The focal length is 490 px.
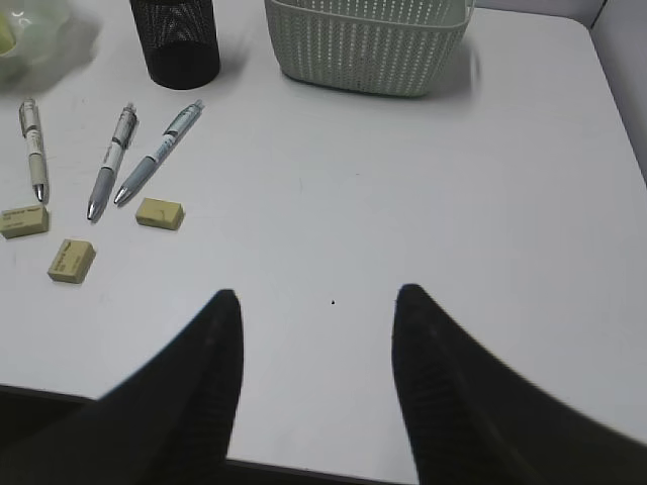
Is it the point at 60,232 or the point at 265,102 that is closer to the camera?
the point at 60,232

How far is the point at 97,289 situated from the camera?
369 mm

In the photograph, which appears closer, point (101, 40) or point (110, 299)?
point (110, 299)

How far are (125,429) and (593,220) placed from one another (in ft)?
1.477

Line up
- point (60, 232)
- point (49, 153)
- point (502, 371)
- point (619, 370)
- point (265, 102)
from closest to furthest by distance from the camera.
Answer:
point (502, 371)
point (619, 370)
point (60, 232)
point (49, 153)
point (265, 102)

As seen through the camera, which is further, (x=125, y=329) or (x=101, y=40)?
(x=101, y=40)

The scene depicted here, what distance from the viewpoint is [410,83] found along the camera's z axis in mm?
507

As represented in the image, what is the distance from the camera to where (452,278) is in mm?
390

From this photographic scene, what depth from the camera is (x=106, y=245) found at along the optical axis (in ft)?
1.294

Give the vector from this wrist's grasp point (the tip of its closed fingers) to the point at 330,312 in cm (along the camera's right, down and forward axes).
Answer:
(0.4, 4.0, 24.5)

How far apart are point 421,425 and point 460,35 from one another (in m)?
0.444

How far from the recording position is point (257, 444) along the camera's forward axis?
30.9cm

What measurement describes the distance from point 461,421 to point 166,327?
0.312 meters

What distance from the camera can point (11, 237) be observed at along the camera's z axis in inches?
15.49

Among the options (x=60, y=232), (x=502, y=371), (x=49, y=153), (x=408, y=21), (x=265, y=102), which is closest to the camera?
(x=502, y=371)

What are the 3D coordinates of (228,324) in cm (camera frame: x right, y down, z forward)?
(-2.0, 2.0, 10.1)

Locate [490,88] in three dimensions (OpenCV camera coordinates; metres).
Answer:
(0.181, -0.149, 0.545)

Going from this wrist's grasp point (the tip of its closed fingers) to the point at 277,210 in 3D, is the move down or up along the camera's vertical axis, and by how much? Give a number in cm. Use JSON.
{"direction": "up", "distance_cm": 3.7}

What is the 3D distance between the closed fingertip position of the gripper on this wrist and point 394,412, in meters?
0.230

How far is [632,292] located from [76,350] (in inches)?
16.25

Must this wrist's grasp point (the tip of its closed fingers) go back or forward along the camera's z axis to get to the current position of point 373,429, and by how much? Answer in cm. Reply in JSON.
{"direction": "forward", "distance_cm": 19.7}

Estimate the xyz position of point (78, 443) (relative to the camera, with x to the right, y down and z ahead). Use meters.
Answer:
(-0.031, 0.027, 0.062)

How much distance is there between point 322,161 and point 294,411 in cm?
23.0

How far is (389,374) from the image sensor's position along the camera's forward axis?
0.340 meters

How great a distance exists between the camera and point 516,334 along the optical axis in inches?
14.28

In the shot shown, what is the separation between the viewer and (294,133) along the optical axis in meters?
0.486

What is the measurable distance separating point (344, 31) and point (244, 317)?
0.280 metres
